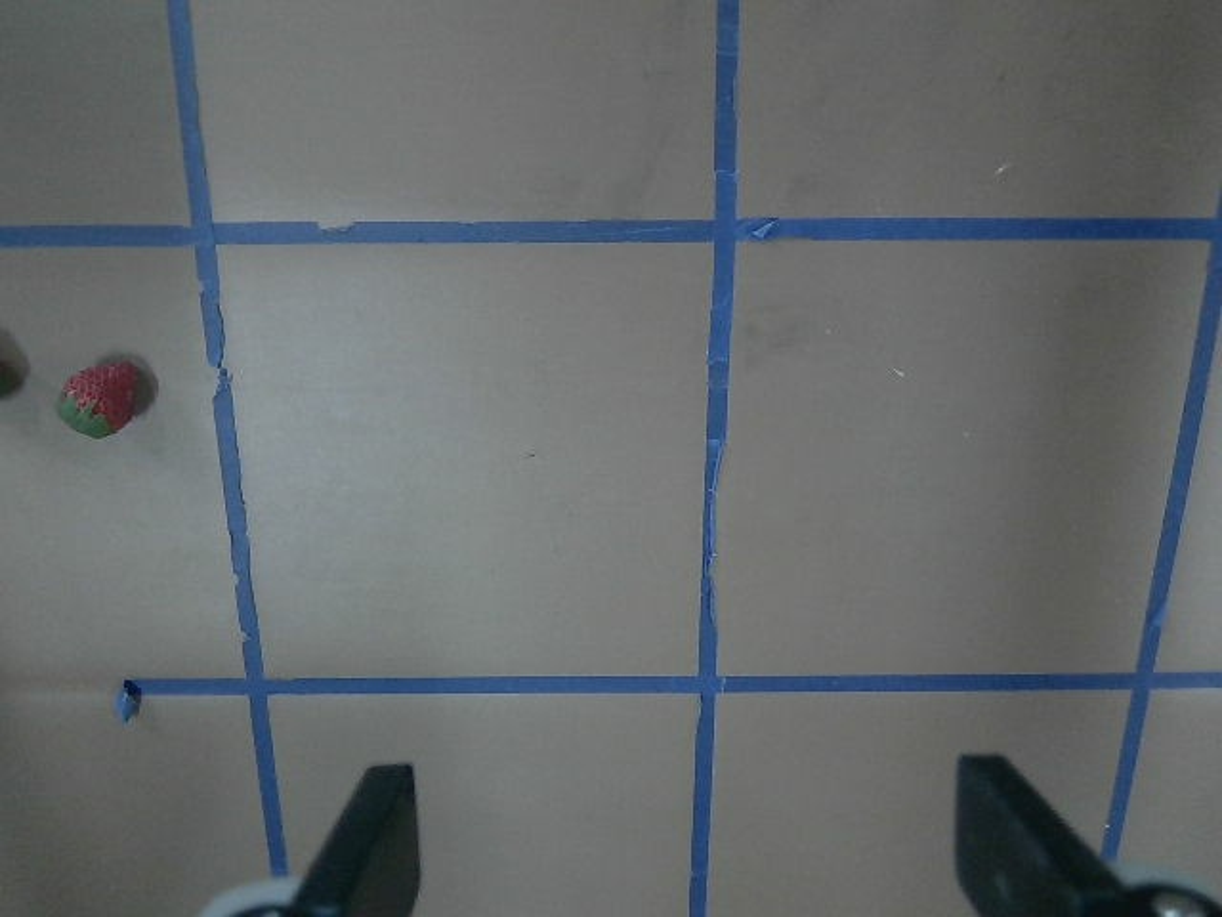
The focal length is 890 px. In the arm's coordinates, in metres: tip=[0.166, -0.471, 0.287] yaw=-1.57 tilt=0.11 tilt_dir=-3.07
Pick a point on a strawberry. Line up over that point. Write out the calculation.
Strawberry: at (100, 396)
Going straight down, the gripper lands at: (638, 456)
Error right in the image ≈ -0.247 m
Error up in the image ≈ 0.039 m
Image right, in the arm's axes = (cos(yaw), sin(yaw)) = (cos(-1.57), sin(-1.57)) = (0.001, -1.000)
Image up, in the arm's axes = (-sin(yaw), cos(yaw)) = (1.000, 0.001)
Move = error right × image right + error up × image up = -0.247 × (0.001, -1.000) + 0.039 × (1.000, 0.001) = (0.039, 0.247) m
New position = tip + move = (0.166, -0.471) + (0.039, 0.247) = (0.205, -0.224) m
Distance to move = √(0.039² + 0.247²) = 0.250 m
Lined up already (within 0.02 m)? 0.250 ≥ 0.02, so no
